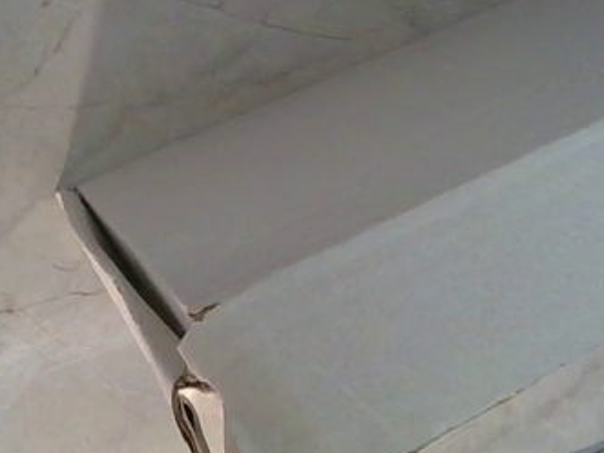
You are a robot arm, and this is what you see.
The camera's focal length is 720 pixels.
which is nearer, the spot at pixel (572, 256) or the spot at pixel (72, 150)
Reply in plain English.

The spot at pixel (572, 256) is the nearer one.

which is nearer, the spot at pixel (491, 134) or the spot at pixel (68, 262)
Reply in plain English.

The spot at pixel (491, 134) is the nearer one.

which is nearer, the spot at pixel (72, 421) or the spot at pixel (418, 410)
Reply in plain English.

The spot at pixel (418, 410) is the nearer one.

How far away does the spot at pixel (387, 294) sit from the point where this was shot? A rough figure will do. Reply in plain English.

Close to 10 centimeters.

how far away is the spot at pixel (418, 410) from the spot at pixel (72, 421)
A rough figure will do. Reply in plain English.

Roughly 16 centimeters.

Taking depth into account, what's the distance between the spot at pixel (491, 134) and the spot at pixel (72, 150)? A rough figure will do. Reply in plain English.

Straight line: 12 centimeters.

